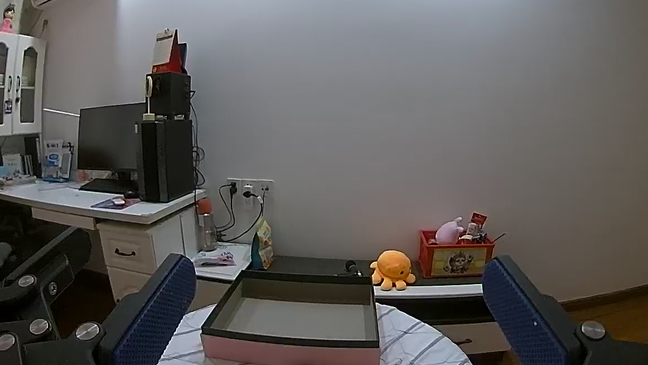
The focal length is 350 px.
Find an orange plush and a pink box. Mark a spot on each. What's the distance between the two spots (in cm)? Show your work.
Orange plush: at (391, 267), depth ≈ 138.4 cm
Pink box: at (280, 320), depth ≈ 60.1 cm
Gap across the image ≈ 36.8 cm
Depth gap = 138.4 − 60.1 = 78.3 cm
Straight-line distance = √(gap across the image² + depth gap²) = √(36.8² + 78.3²) = 86.5 cm
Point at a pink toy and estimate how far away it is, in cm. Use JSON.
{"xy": [447, 235], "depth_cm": 148.9}
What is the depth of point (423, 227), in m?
1.66
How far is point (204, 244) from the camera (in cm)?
161.6
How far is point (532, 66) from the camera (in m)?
1.54
